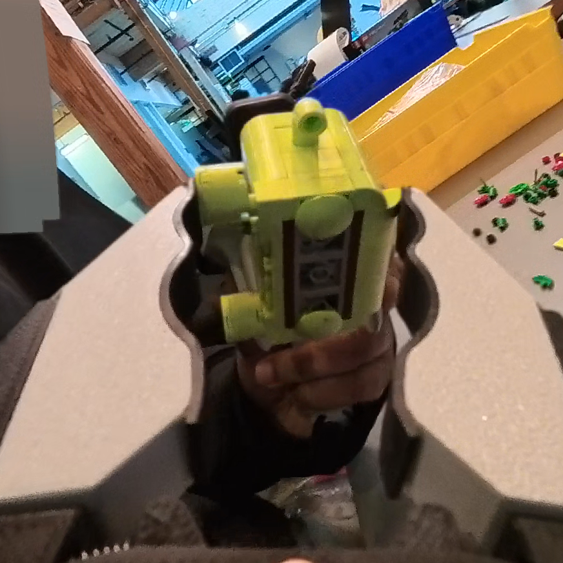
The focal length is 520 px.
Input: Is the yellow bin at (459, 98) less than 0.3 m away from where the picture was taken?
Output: No
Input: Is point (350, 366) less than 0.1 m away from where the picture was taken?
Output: No
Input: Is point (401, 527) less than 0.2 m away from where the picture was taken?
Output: No
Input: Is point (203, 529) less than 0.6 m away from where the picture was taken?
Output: Yes
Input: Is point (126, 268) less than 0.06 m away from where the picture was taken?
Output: No
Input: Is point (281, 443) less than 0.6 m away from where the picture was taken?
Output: Yes
